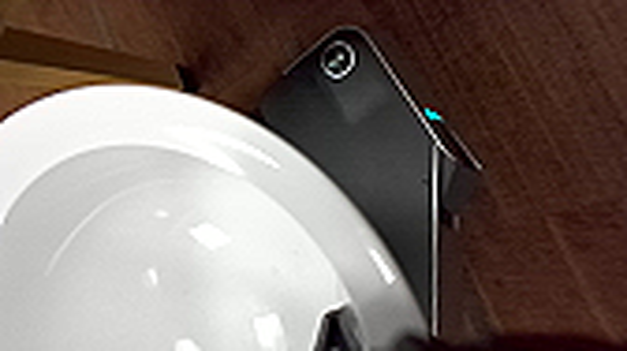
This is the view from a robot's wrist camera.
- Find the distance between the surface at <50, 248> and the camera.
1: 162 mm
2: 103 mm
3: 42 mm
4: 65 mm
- 1
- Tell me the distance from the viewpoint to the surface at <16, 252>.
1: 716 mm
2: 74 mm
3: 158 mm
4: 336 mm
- 3
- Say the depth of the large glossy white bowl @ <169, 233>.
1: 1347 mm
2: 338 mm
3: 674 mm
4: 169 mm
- 4
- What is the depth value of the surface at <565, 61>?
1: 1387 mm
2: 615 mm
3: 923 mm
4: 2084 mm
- 2
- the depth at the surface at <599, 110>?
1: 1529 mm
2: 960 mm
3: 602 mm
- 3
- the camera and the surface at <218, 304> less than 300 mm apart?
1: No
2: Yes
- 2
